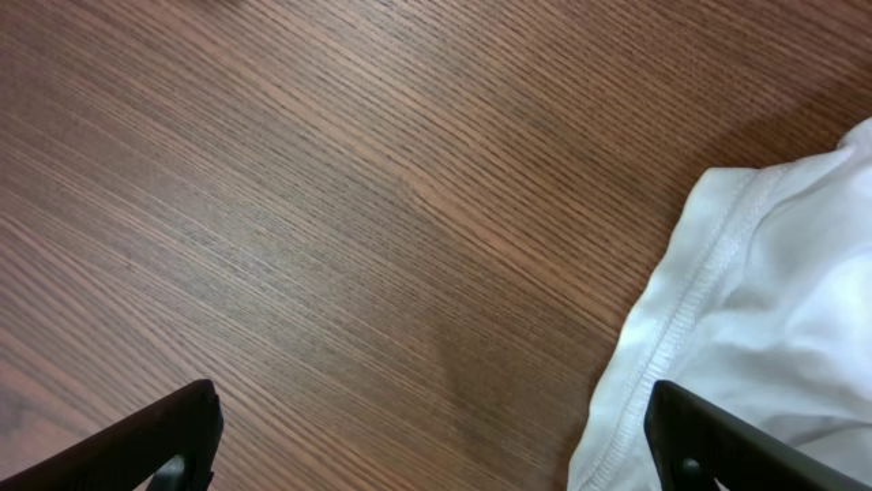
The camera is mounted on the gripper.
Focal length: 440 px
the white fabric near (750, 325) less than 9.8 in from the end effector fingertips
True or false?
True.

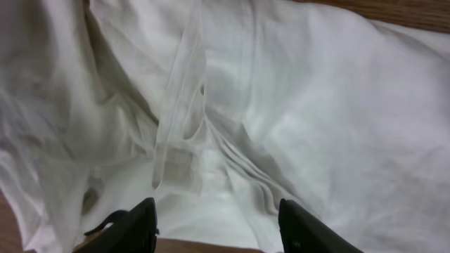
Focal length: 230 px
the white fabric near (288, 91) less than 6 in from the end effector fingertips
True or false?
True.

